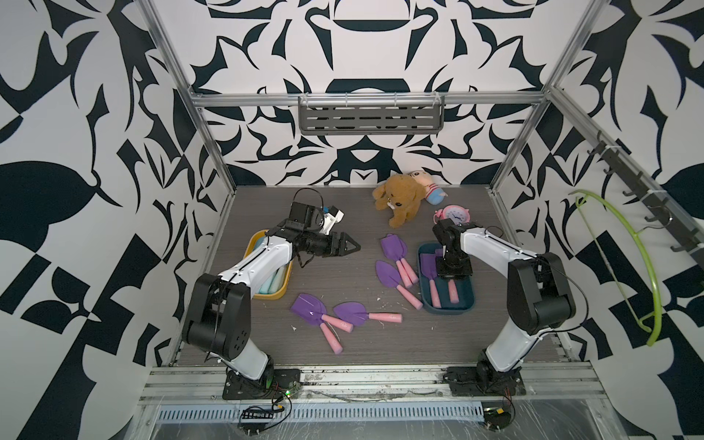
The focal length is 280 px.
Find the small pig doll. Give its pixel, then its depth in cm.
(435, 195), 111.9 cm
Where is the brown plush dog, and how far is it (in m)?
(402, 195), 0.970 m
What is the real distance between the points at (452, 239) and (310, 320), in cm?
49.5
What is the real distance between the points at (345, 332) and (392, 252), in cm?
33.1
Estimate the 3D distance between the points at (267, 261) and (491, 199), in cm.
102.9
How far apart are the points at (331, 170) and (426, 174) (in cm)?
40.4
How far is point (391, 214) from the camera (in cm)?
109.0
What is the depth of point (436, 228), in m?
0.82
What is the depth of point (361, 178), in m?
1.25
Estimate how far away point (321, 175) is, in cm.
123.1
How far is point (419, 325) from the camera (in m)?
0.86
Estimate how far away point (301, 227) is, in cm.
70.7
